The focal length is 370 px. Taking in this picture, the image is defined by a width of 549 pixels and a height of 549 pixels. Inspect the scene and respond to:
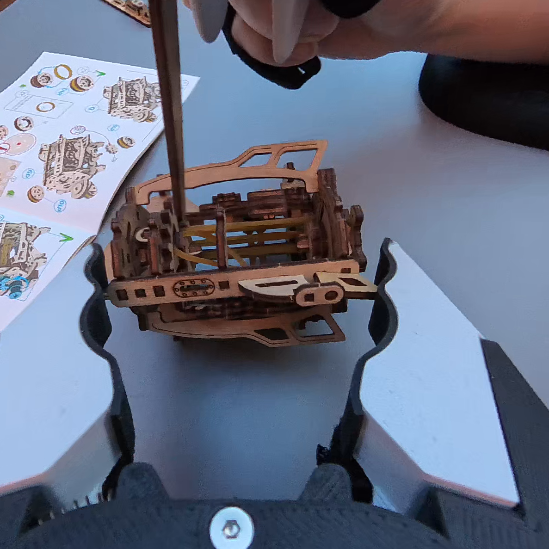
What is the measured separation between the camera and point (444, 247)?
203 millimetres

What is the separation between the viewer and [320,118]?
253 millimetres

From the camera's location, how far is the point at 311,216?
140 mm

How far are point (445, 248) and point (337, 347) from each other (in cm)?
8.2

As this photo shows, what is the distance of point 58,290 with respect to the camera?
0.322 feet

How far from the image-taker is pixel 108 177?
0.217 meters

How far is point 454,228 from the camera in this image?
0.687 feet

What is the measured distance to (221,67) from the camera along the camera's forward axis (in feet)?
0.923

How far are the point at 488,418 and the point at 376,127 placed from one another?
216 mm

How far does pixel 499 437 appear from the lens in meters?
0.069

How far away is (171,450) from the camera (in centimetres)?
15.2

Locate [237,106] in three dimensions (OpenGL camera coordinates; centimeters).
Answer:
(-2.8, 11.9, -26.0)

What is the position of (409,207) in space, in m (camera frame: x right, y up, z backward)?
(0.074, 0.038, -0.216)

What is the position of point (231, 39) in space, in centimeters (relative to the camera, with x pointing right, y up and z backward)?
(-2.1, 11.0, -17.2)
